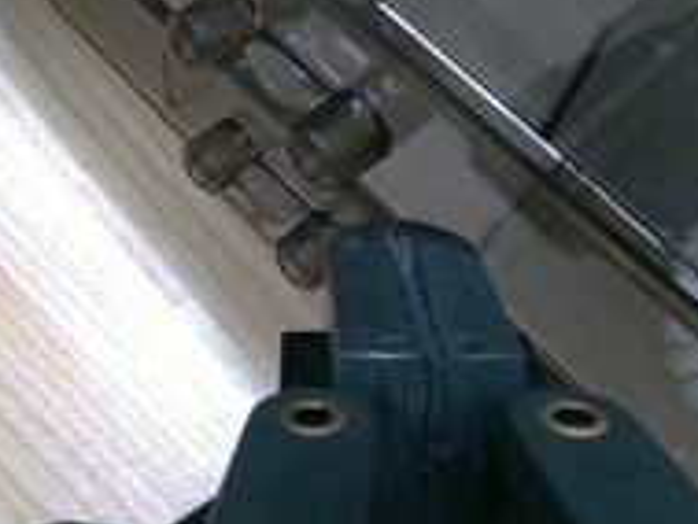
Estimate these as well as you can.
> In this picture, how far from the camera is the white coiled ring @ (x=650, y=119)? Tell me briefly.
No white coiled ring in view, so I can't say.
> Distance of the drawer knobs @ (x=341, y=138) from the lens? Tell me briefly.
It's about 9.0 centimeters away.
